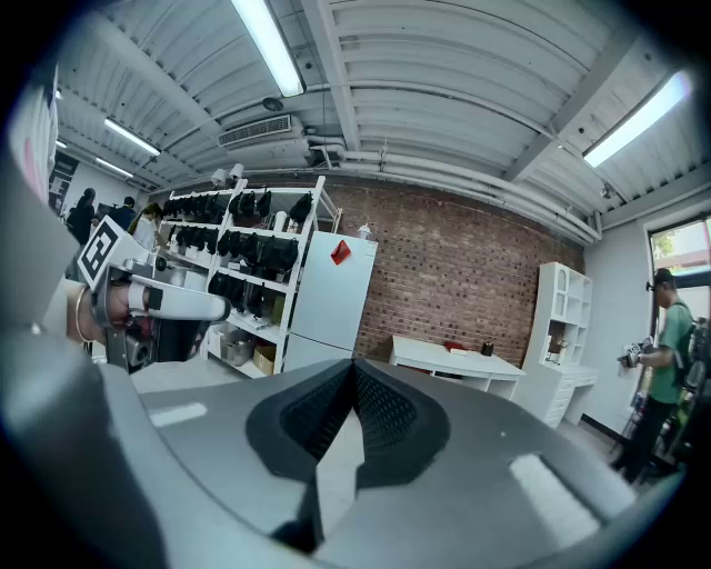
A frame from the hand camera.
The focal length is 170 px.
the point at (440,341) depth value: 169 centimetres
the point at (333,270) depth value: 127 centimetres
the point at (283,342) depth value: 125 centimetres
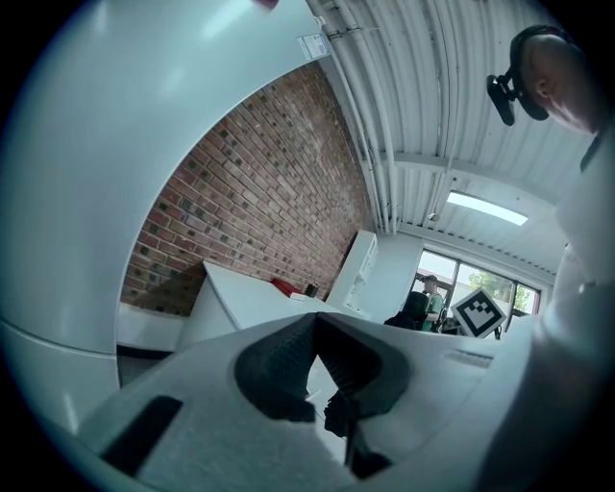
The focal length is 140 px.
the point at (189,227) depth value: 62 centimetres
the point at (209,127) depth value: 15 centimetres
the point at (349,194) depth value: 183 centimetres
